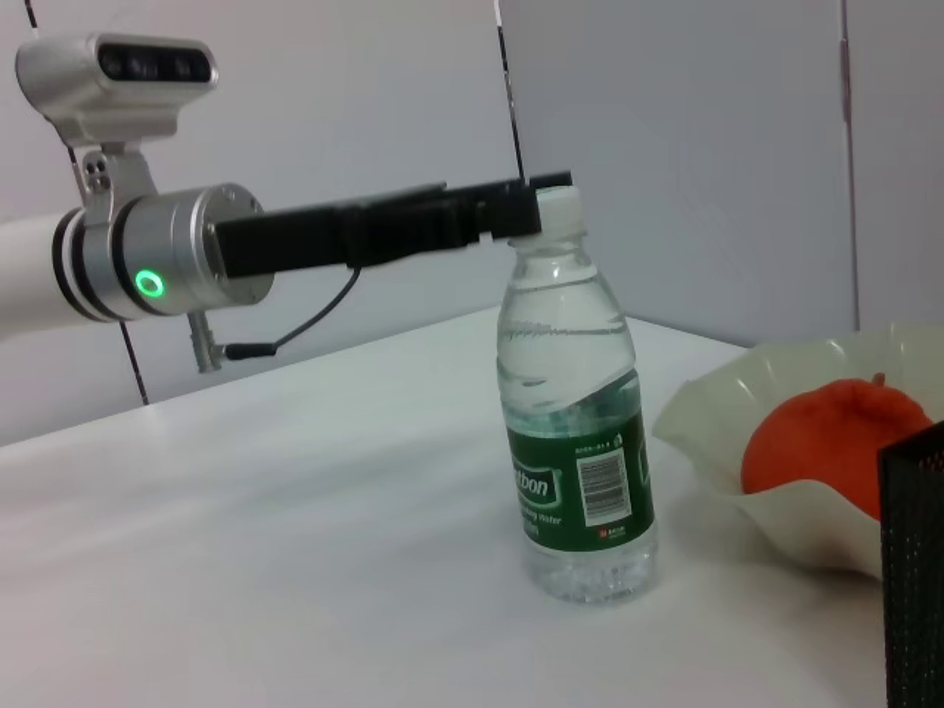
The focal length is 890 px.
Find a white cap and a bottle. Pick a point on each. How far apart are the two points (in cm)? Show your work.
White cap: pixel (558, 202), depth ≈ 34.7 cm
Bottle: pixel (568, 382), depth ≈ 35.7 cm
Offset across the image ≈ 7.0 cm
Depth offset = 35.7 - 34.7 = 1.0 cm
Straight-line distance = √(offset across the image² + depth offset²) = √(7.0² + 1.0²) = 7.1 cm
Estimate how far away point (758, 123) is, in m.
0.603
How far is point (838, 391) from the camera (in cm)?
38.7
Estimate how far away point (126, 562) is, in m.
0.504
